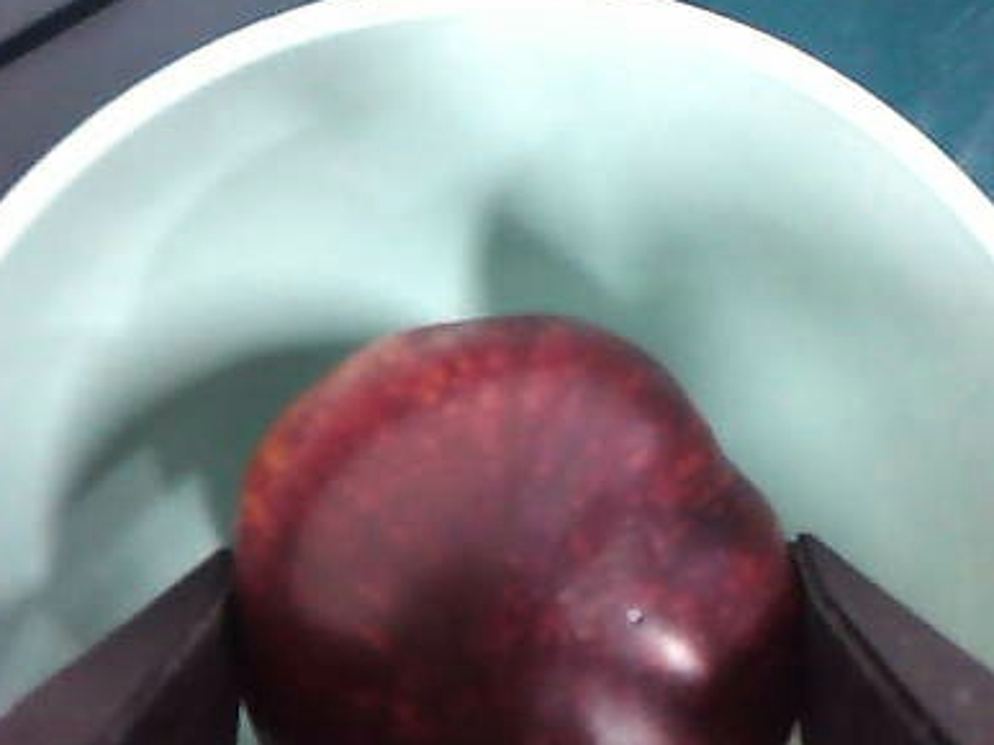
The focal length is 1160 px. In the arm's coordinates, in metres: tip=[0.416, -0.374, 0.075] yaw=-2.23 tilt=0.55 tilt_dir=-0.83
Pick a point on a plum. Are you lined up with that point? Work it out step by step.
Plum: pixel (517, 604)
Where the gripper would land: (532, 577)
Gap right in the picture ≈ -0.004 m
Gap up in the picture ≈ -0.001 m
Picture right, in the arm's axes = (cos(yaw), sin(yaw)) = (cos(-2.23), sin(-2.23)) = (-0.612, -0.790)
Picture up, in the arm's axes = (-sin(yaw), cos(yaw)) = (0.790, -0.612)
Move = gap right × picture right + gap up × picture up = -0.004 × (-0.612, -0.790) + (-0.001) × (0.790, -0.612) = (0.002, 0.004) m
New position = tip + move = (0.416, -0.374) + (0.002, 0.004) = (0.418, -0.370) m
Length of the move = √(0.002² + 0.004²) = 0.004 m
Lined up (within 0.02 m)? 0.004 < 0.02, so yes
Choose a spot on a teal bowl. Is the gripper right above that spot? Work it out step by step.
Teal bowl: pixel (710, 193)
Where the gripper would land: (532, 577)
Gap right in the picture ≈ 0.021 m
Gap up in the picture ≈ 0.043 m
Picture right, in the arm's axes = (cos(yaw), sin(yaw)) = (cos(-2.23), sin(-2.23)) = (-0.612, -0.790)
Picture up, in the arm's axes = (-sin(yaw), cos(yaw)) = (0.790, -0.612)
Move = gap right × picture right + gap up × picture up = 0.021 × (-0.612, -0.790) + 0.043 × (0.790, -0.612) = (0.021, -0.043) m
New position = tip + move = (0.416, -0.374) + (0.021, -0.043) = (0.437, -0.417) m
Length of the move = √(0.021² + (-0.043)²) = 0.048 m
Lined up (within 0.02 m)? 0.048 ≥ 0.02, so no
